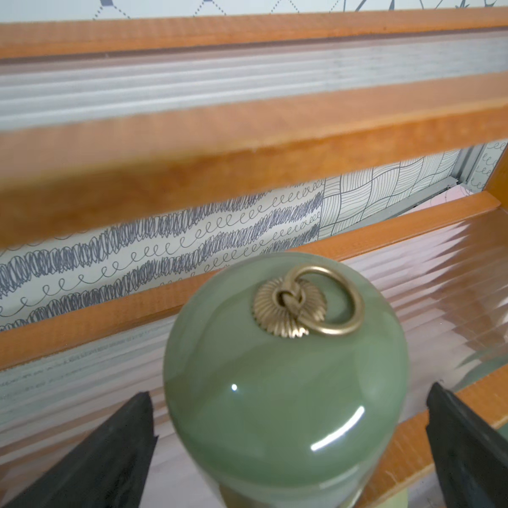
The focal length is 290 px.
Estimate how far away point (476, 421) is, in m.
0.078
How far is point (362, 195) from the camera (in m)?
0.471
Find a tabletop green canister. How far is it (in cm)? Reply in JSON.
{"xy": [285, 364], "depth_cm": 7.2}
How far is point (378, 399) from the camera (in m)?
0.076
